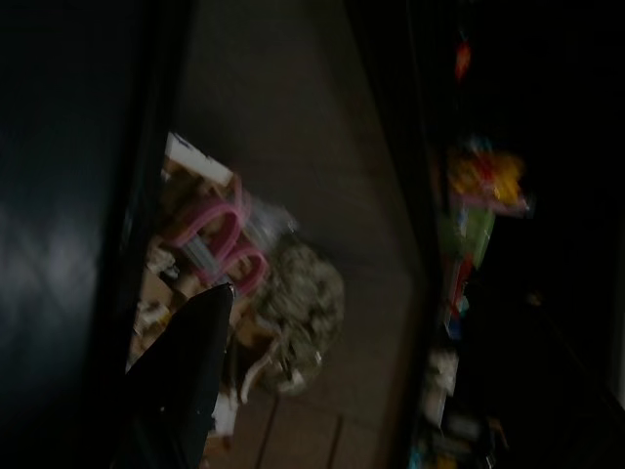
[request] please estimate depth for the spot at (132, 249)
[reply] About 7.6 centimeters
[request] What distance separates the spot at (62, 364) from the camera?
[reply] About 6.9 centimeters
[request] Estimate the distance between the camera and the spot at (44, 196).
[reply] About 6.2 centimeters
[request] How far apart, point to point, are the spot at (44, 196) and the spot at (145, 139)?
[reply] About 1.9 centimeters
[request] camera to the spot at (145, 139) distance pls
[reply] About 7.1 centimeters
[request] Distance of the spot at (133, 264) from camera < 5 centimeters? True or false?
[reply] False
